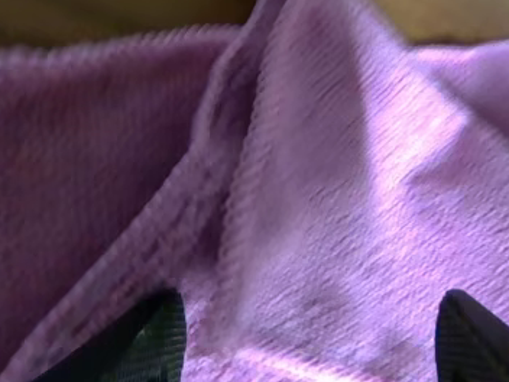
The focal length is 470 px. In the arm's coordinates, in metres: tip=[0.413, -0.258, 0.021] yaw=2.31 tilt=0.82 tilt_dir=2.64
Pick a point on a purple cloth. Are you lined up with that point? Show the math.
Purple cloth: at (362, 207)
Spot straight below the gripper: (250, 283)
Gap right in the image ≈ 0.036 m
Gap up in the image ≈ 0.011 m
Image right, in the arm's axes = (cos(yaw), sin(yaw)) = (cos(2.31), sin(2.31)) = (-0.674, 0.739)
Image up, in the arm's axes = (-sin(yaw), cos(yaw)) = (-0.739, -0.674)
Move = gap right · image right + gap up · image up = 0.036 · (-0.674, 0.739) + 0.011 · (-0.739, -0.674) = (-0.032, 0.019) m
Goal = tip + move = (0.413, -0.258) + (-0.032, 0.019) = (0.381, -0.239) m
Distance to move = √((-0.032)² + 0.019²) = 0.037 m
Lined up (within 0.02 m)? 0.037 ≥ 0.02, so no
